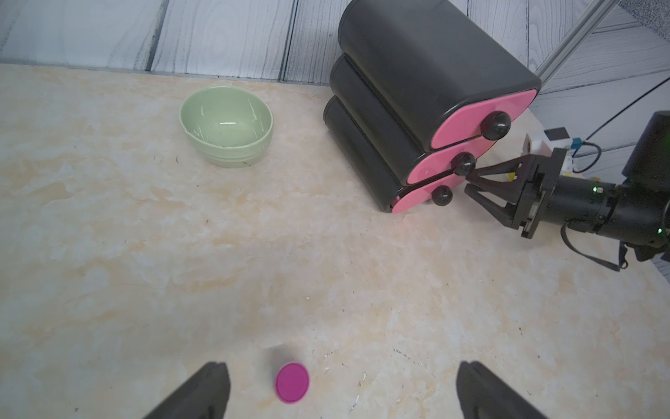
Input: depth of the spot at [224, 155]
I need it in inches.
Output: I'd estimate 12.2 in.
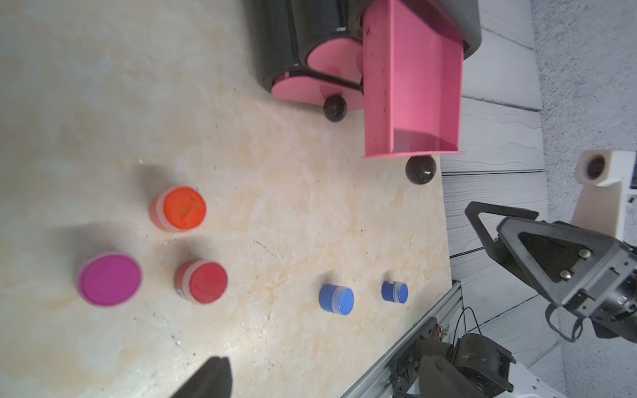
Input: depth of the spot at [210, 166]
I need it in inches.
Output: I'd estimate 9.5 in.
